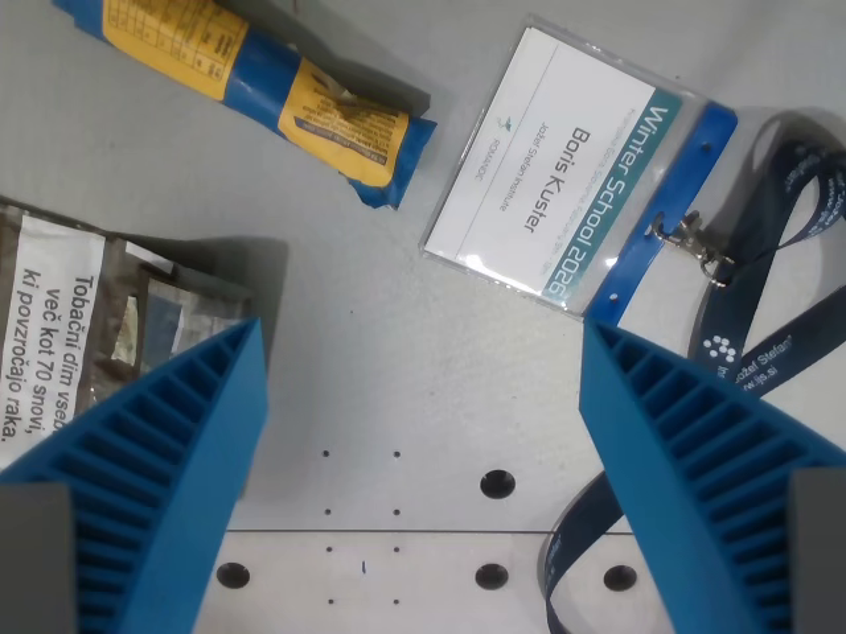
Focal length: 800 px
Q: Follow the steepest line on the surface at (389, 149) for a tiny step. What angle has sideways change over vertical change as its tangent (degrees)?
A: 60
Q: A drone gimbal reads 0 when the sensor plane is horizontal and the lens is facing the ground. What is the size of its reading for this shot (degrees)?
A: 24
